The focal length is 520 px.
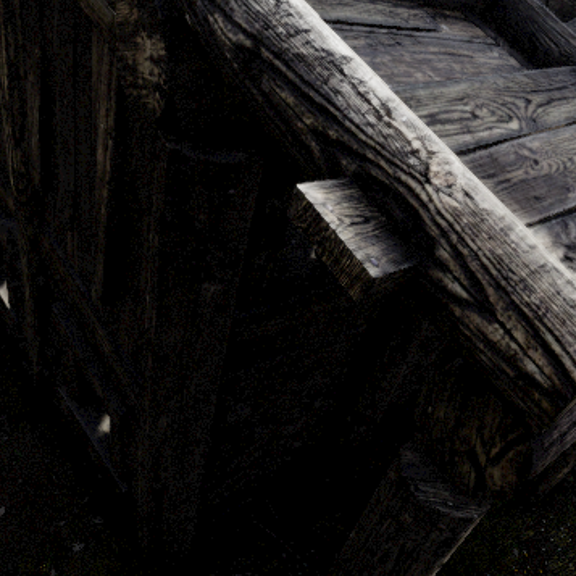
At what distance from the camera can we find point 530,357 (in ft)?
4.84

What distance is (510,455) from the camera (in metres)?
1.80

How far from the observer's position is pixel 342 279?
1.67 m

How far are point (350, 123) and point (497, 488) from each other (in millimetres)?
1462

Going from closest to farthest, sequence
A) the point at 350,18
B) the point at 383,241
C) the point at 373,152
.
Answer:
the point at 383,241 < the point at 373,152 < the point at 350,18

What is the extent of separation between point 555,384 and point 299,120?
1.27 m

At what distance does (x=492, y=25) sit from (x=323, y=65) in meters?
2.20

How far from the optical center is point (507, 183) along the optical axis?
7.14 feet

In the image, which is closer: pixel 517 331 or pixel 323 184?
pixel 517 331

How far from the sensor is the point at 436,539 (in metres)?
2.00

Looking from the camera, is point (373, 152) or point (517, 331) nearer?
point (517, 331)

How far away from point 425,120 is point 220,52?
0.86m

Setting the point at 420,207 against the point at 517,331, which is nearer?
the point at 517,331

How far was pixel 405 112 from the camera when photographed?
1862 millimetres

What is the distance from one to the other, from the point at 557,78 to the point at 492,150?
1.18 meters

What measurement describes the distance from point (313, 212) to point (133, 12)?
1.56 meters

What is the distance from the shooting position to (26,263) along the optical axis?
5409 mm

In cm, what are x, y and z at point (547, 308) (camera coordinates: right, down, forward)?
(77, 6, 146)

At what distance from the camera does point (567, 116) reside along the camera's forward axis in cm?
278

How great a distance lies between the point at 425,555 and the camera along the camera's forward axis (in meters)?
2.06

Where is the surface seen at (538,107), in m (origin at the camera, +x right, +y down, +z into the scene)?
(1.31, -0.92, 2.72)

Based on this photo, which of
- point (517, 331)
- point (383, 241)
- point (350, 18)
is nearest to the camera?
point (517, 331)

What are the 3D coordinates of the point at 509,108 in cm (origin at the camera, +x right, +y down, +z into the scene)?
(110, -86, 260)
